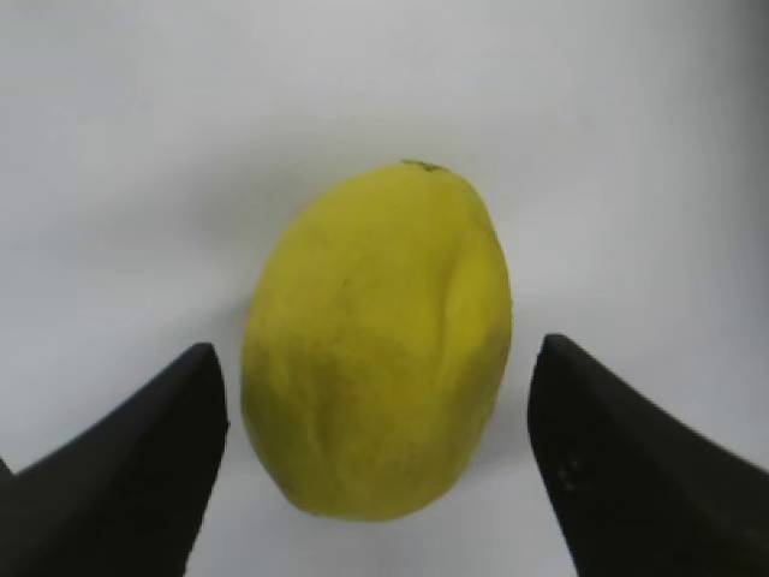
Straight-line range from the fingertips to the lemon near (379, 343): 0.7 inches.
